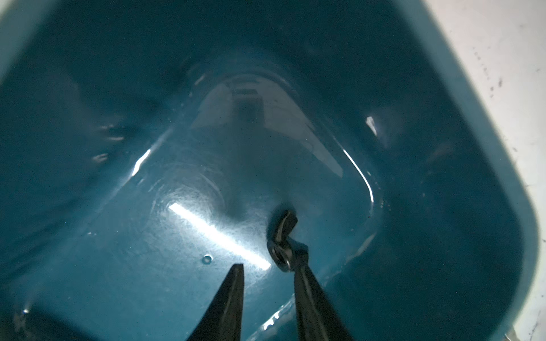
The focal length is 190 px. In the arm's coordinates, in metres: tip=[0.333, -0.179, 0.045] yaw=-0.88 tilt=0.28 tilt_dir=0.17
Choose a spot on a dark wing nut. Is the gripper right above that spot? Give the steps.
Dark wing nut: pixel (282, 233)
Spot straight below the gripper: (263, 240)
Offset right in the picture ~ 0.011 m
Offset up in the picture ~ 0.007 m
Picture right, in the arm's axes = (cos(yaw), sin(yaw)) = (cos(-0.88), sin(-0.88)) = (0.637, -0.771)
Picture up, in the arm's axes = (-sin(yaw), cos(yaw)) = (0.771, 0.637)
Move = offset right * picture right + offset up * picture up = 0.011 * (0.637, -0.771) + 0.007 * (0.771, 0.637) = (0.012, -0.004) m
Goal = tip + move = (0.333, -0.179) + (0.012, -0.004) = (0.345, -0.183) m
Length of the move = sqrt(0.012**2 + (-0.004)**2) = 0.013 m
Lined up (within 0.02 m)? 0.013 < 0.02, so yes
